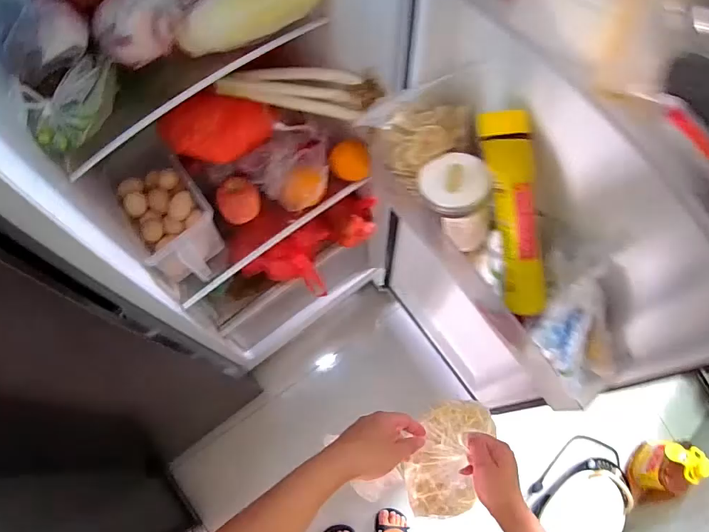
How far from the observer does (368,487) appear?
2.140 ft

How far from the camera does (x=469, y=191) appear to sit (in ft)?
1.58

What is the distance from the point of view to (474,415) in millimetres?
615

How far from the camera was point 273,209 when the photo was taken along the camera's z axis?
2.983ft

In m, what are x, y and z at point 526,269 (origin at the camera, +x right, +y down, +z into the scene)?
(0.183, 0.001, 0.444)

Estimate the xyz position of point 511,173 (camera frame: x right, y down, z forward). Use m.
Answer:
(0.163, -0.100, 0.435)

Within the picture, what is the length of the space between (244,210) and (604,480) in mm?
1254

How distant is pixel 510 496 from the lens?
422 mm

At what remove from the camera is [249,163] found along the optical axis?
2.622 feet

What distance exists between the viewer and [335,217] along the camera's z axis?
942mm

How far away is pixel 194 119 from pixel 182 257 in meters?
0.24

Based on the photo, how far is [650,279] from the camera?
1.241ft

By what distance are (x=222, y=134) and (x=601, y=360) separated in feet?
2.19

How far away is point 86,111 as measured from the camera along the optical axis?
450mm

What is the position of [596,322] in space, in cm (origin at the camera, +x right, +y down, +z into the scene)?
(26.5, 5.6, 42.6)
